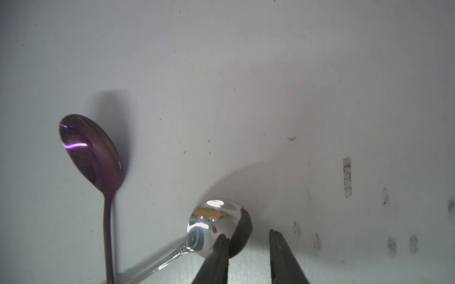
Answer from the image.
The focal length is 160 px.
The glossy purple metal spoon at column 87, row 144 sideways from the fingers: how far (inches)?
That's 4.0 inches left.
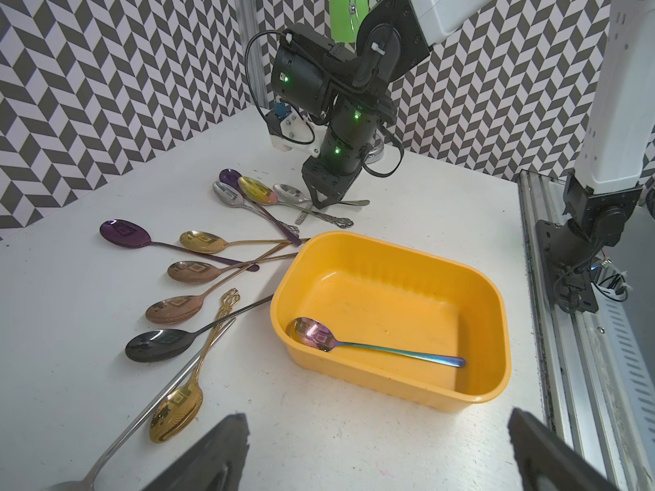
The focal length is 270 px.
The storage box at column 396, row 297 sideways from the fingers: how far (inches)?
That's 1.9 inches right.
